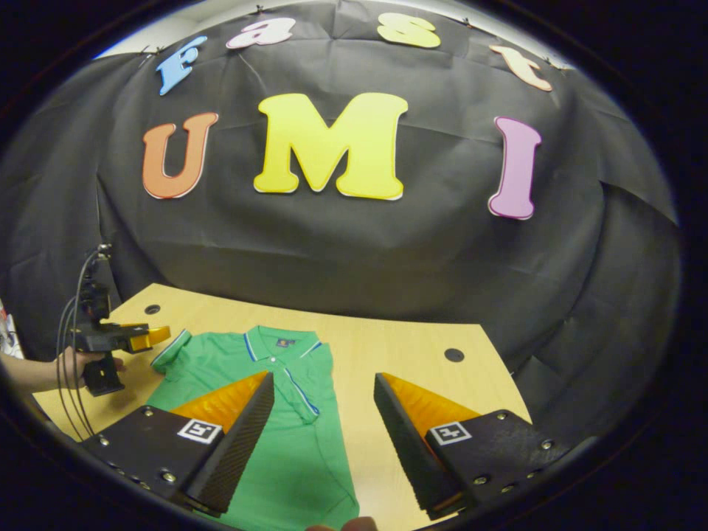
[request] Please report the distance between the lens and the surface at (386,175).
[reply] 48.4 centimetres or so.
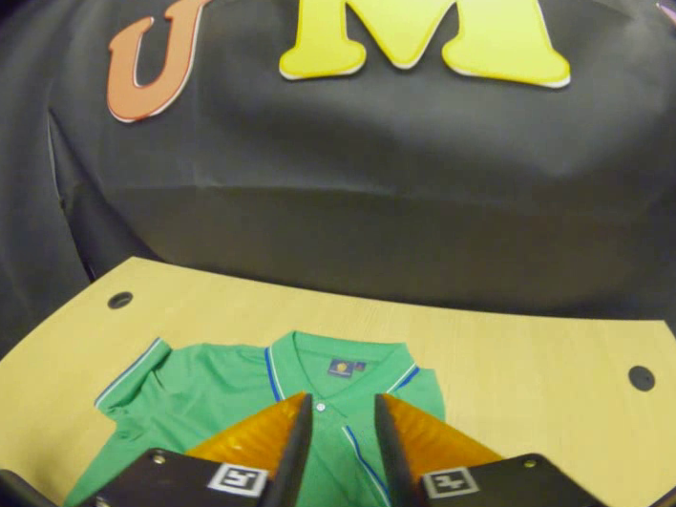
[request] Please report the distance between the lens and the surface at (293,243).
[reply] 43.9 centimetres or so.
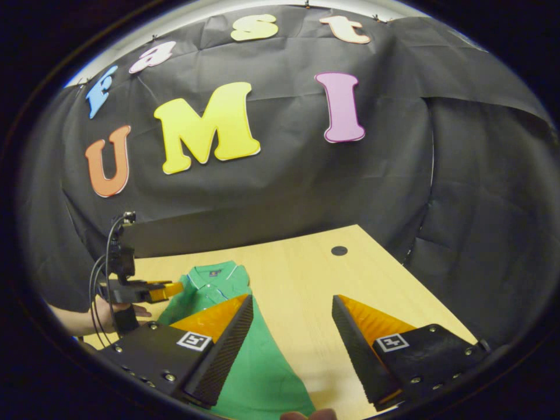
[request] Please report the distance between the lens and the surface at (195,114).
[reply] 49.3 centimetres or so.
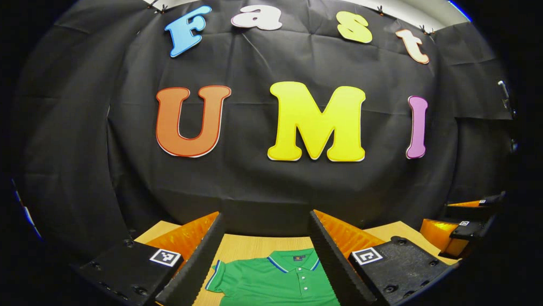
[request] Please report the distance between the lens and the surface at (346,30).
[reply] 50.9 centimetres or so.
